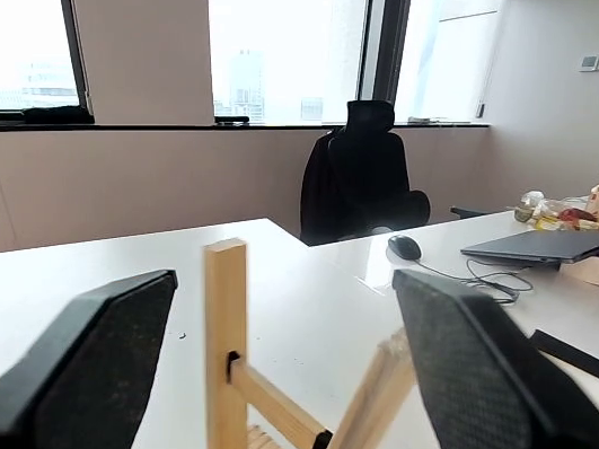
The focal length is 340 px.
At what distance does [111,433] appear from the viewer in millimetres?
65

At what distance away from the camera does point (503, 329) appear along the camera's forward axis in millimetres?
64

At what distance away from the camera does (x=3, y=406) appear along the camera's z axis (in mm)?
48

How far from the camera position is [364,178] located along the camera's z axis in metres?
1.61

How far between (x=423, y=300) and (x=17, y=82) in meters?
1.68

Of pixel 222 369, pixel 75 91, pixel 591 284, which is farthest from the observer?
pixel 75 91

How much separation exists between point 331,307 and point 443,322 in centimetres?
54.9

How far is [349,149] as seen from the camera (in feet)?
5.18

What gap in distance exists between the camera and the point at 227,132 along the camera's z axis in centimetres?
157.5

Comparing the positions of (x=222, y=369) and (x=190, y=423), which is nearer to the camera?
(x=222, y=369)

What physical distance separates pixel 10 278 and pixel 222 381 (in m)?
0.65

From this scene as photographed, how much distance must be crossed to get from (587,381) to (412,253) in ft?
1.35

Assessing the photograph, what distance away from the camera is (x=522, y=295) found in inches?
26.62

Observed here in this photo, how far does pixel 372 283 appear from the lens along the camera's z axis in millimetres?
695

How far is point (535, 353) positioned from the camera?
5.9cm

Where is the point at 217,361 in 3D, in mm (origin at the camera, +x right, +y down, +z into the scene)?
(-59, 99, 237)

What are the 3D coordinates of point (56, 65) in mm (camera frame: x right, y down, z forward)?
(-895, -581, 1315)

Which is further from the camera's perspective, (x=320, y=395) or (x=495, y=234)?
(x=495, y=234)

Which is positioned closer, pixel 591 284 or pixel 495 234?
pixel 591 284

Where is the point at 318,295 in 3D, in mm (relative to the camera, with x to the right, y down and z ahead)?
(36, 136, 648)

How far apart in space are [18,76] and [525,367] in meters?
1.71

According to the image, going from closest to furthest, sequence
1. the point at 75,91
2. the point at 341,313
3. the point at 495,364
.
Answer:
1. the point at 495,364
2. the point at 341,313
3. the point at 75,91

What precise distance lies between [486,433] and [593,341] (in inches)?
26.59
